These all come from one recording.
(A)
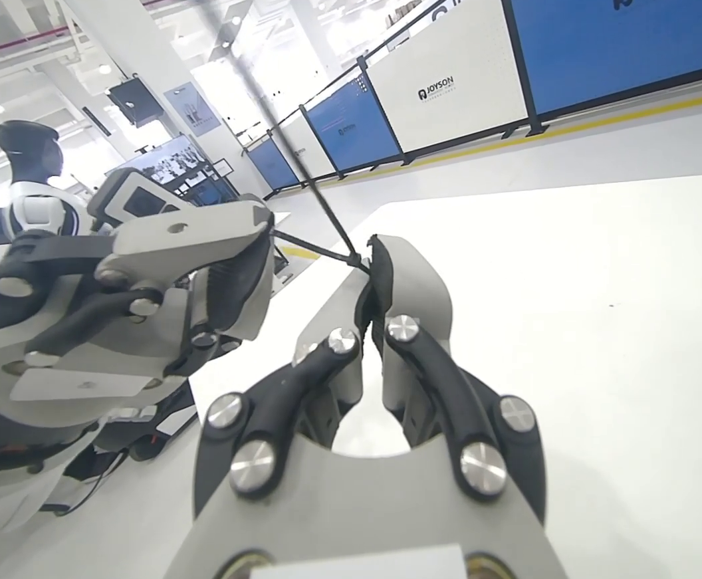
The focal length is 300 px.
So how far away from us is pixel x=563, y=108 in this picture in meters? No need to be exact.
The image puts pixel x=563, y=108 at a depth of 1.7 m.
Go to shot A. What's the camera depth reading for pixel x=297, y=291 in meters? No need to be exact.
The distance from the camera to pixel x=297, y=291 is 0.6 m.
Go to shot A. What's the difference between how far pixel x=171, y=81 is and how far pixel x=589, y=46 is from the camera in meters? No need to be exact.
Relative to pixel x=589, y=46, pixel x=171, y=81 is further back by 2.0 m.
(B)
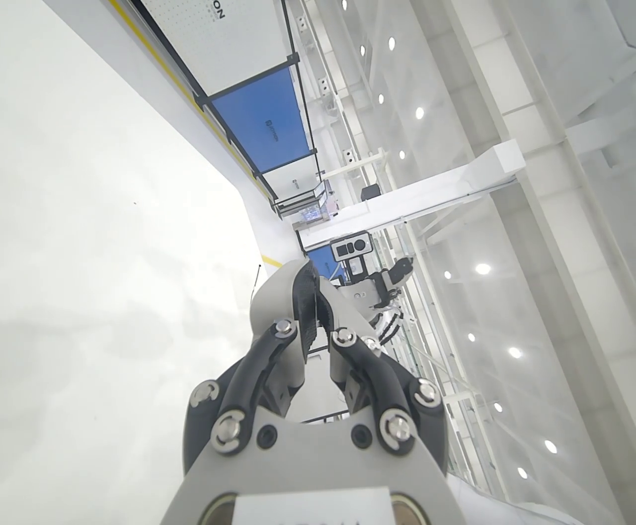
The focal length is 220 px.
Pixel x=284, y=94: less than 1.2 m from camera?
Nope
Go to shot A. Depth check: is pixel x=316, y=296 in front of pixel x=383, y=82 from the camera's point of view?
Yep
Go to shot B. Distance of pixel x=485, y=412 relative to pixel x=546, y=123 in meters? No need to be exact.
Between pixel x=546, y=123 and pixel x=485, y=412, the distance is 4.5 m.
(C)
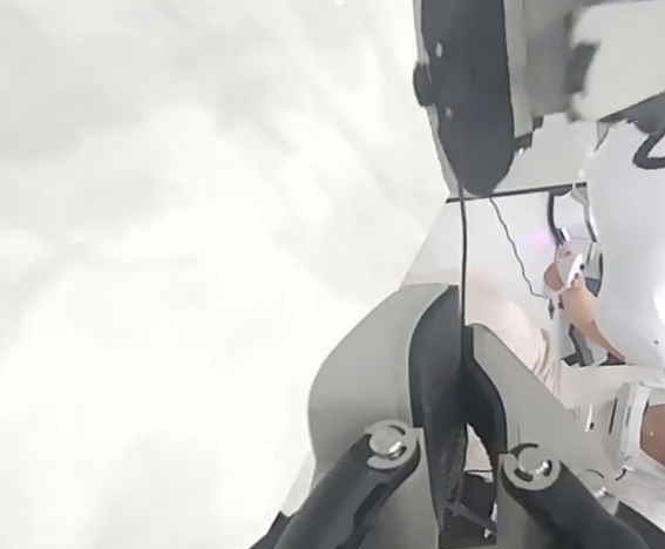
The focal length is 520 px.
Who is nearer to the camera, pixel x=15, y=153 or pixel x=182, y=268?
Pixel x=15, y=153 and pixel x=182, y=268 differ in depth, and the closer of them is pixel x=15, y=153.
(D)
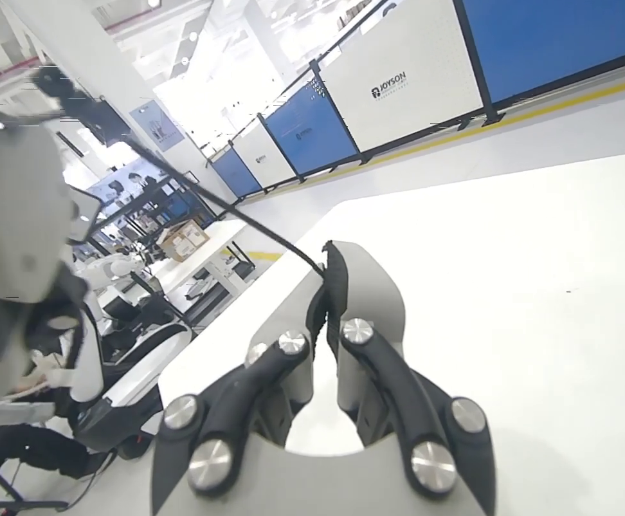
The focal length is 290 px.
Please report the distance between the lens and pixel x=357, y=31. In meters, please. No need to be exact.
The depth at pixel x=357, y=31 is 2.3 m.
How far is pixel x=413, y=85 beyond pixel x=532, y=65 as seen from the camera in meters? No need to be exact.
Along the optical axis, pixel x=413, y=85 is offset behind pixel x=532, y=65 by 0.6 m.
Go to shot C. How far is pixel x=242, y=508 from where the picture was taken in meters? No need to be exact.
The distance between the camera and pixel x=242, y=508 comes out to 0.3 m.
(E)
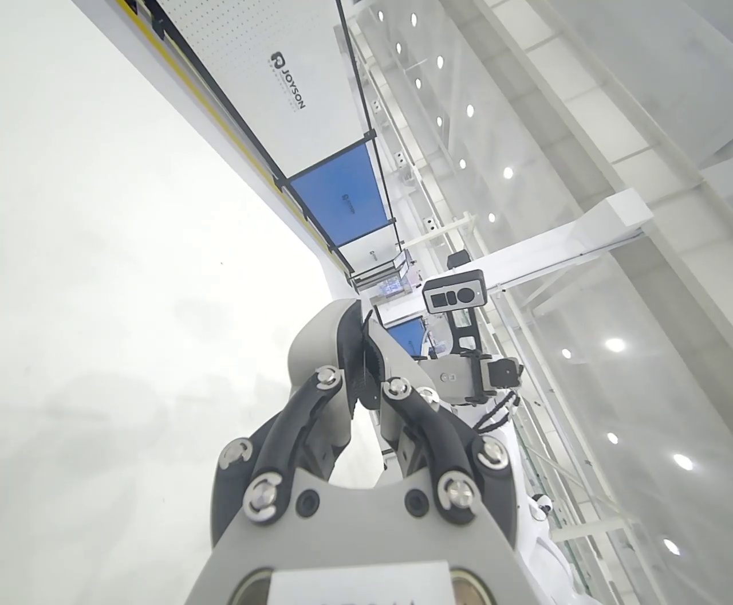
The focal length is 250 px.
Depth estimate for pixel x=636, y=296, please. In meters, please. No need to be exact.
Pixel x=636, y=296 lies at roughly 2.7 m from the camera.
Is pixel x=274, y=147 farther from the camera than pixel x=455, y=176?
Nope
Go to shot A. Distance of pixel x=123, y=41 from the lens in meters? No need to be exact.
From where the picture was taken, pixel x=123, y=41 is about 3.0 m away.
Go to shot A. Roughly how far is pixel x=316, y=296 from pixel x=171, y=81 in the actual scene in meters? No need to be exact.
A straight line from pixel x=316, y=296 to pixel x=171, y=81 would be 4.1 m long.
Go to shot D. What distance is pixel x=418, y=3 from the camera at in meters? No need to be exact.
Pixel x=418, y=3 sits 1.9 m from the camera.
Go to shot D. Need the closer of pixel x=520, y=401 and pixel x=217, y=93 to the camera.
Depth-wise, of pixel x=520, y=401 and pixel x=217, y=93, the nearer is pixel x=520, y=401.
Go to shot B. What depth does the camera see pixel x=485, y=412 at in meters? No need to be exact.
The depth at pixel x=485, y=412 is 4.0 m.
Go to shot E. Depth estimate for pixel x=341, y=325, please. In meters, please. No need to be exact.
The camera sees pixel x=341, y=325 at a depth of 0.1 m.
